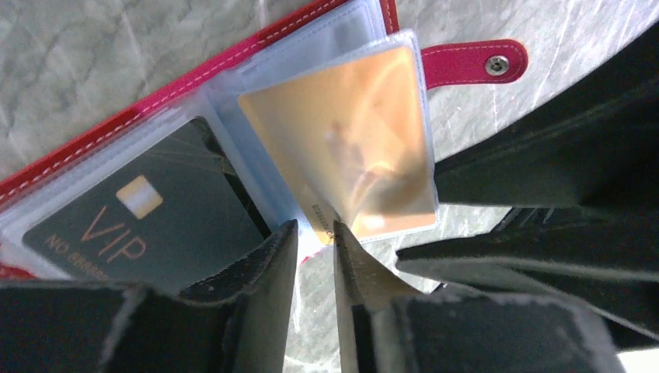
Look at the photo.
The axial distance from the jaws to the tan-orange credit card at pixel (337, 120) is 5mm.
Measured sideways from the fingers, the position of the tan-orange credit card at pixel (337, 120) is 9mm to the right.
